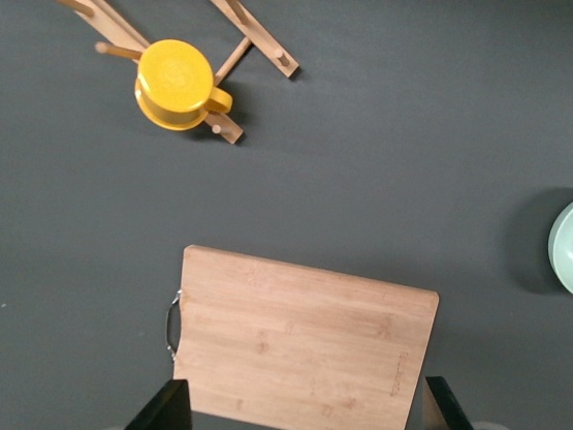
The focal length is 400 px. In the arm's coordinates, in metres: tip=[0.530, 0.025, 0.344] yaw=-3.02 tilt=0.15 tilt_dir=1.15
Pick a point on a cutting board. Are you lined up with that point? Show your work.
Cutting board: at (290, 346)
Spot straight below the gripper: (346, 242)
Error right in the picture ≈ -0.076 m
Error up in the picture ≈ -0.140 m
Picture right, in the arm's axes = (cos(yaw), sin(yaw)) = (cos(-3.02), sin(-3.02)) = (-0.993, -0.121)
Picture up, in the arm's axes = (-sin(yaw), cos(yaw)) = (0.121, -0.993)
Move = error right × picture right + error up × picture up = -0.076 × (-0.993, -0.121) + (-0.140) × (0.121, -0.993) = (0.059, 0.148) m
New position = tip + move = (0.530, 0.025) + (0.059, 0.148) = (0.589, 0.173) m
Length of the move = √(0.059² + 0.148²) = 0.159 m
Lined up (within 0.02 m)? 0.159 ≥ 0.02, so no
